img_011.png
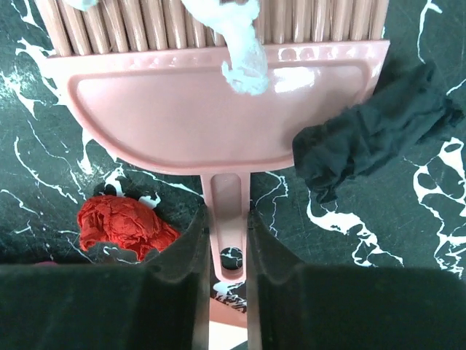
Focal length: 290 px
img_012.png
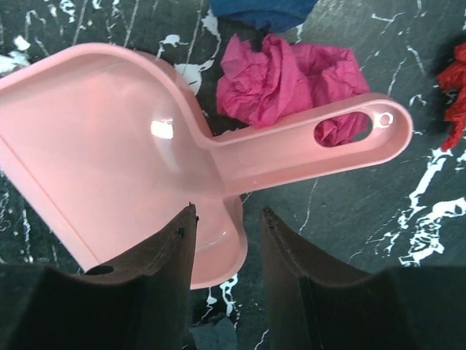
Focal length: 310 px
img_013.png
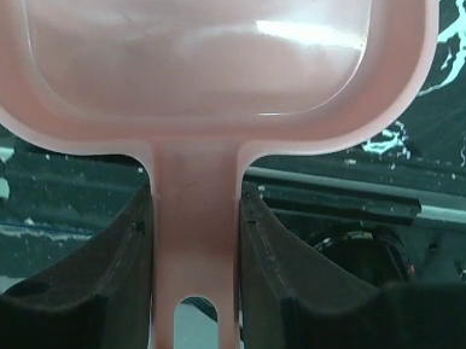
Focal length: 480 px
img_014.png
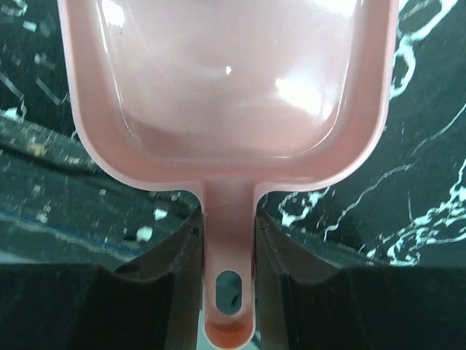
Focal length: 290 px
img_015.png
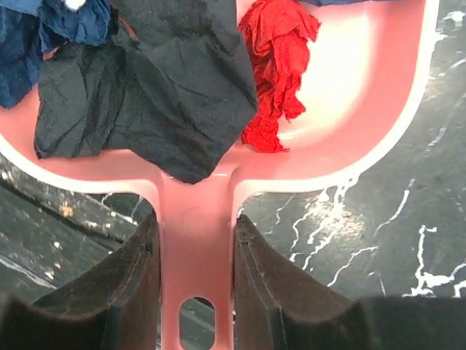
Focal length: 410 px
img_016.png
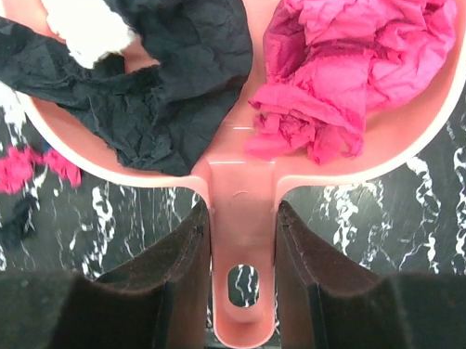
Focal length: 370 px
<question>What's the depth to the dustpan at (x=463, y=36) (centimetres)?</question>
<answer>Approx. 10.2 cm</answer>
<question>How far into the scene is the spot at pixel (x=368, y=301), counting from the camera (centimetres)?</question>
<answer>Approx. 4.0 cm</answer>
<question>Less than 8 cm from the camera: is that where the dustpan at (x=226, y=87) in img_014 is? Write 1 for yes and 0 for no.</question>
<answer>0</answer>
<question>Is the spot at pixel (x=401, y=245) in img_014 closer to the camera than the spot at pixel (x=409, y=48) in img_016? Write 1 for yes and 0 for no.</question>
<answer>0</answer>
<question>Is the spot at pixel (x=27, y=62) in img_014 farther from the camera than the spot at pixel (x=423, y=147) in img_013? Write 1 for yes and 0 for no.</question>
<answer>0</answer>
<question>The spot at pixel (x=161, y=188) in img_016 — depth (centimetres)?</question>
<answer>Approx. 46.1 cm</answer>
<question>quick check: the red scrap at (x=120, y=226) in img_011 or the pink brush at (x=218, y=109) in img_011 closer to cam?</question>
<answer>The pink brush</answer>
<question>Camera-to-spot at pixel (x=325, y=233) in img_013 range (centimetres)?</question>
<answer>Approx. 30.6 cm</answer>
